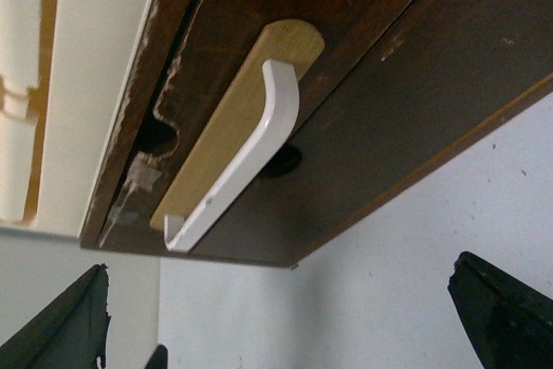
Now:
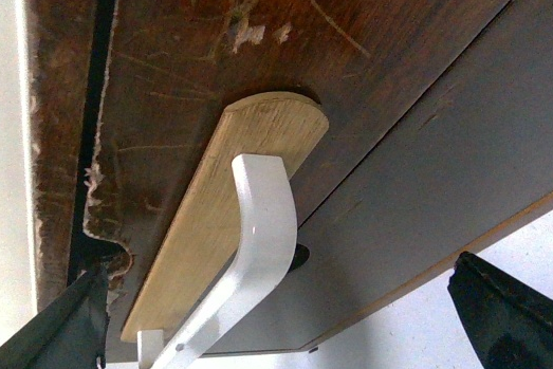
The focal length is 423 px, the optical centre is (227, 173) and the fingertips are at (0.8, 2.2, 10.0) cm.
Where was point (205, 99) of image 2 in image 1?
[253, 19]
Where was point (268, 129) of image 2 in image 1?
[288, 43]
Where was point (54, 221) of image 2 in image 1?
[138, 100]
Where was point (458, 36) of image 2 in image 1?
out of view
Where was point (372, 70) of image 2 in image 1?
[353, 13]
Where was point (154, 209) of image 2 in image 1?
[204, 99]
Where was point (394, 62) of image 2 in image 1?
[366, 9]
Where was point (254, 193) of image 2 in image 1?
[276, 83]
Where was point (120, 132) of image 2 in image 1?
[200, 35]
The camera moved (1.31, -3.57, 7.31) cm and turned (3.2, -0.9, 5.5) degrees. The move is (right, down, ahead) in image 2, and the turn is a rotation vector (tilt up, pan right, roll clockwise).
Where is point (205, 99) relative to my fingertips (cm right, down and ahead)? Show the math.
Match in image 1: (253, 19)
Lens distortion: small
With the camera's turn undone = (253, 19) rotated by (-3.2, 0.9, -5.5) degrees = (246, 43)
Disparity in y = 43 − 99 = -56 px
Pixels from centre = 43 − 173 = -130 px
Depth = (focal length × move down − pixels from centre × move ahead) ÷ disparity = (423 × (-3.57) − (-130) × 7.31) ÷ (-56) = (-1510.11 − (-950.3)) ÷ (-56) = -559.81 ÷ (-56) = 10.0 cm
Right of the camera = (x − centre x) × depth ÷ focal length = (205 − 227) × 10.0 ÷ 423 = -0.5 cm
Down from the camera = (y − centre y) × depth ÷ focal length = (99 − 173) × 10.0 ÷ 423 = -1.7 cm
Offset = (right, down, depth) − fingertips = (-0.5, -1.7, 10.0) − (0.8, 2.2, 10.0) = (-1.3, -3.9, 0.0) cm
Would closing now pinch that exact spot? no
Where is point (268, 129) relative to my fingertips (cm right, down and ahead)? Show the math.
Match in image 1: (288, 43)
Lens distortion: small
With the camera's turn undone = (288, 43) rotated by (-3.2, 0.9, -5.5) degrees = (282, 63)
Disparity in y = 63 − 129 = -66 px
Pixels from centre = 63 − 173 = -110 px
Depth = (focal length × move down − pixels from centre × move ahead) ÷ disparity = (423 × (-3.57) − (-110) × 7.31) ÷ (-66) = (-1510.11 − (-804.1)) ÷ (-66) = -706.01 ÷ (-66) = 10.7 cm
Right of the camera = (x − centre x) × depth ÷ focal length = (268 − 227) × 10.7 ÷ 423 = 1.0 cm
Down from the camera = (y − centre y) × depth ÷ focal length = (129 − 173) × 10.7 ÷ 423 = -1.1 cm
Offset = (right, down, depth) − fingertips = (1.0, -1.1, 10.7) − (0.8, 2.2, 10.0) = (0.2, -3.3, 0.7) cm
Would closing now pinch that exact spot? no
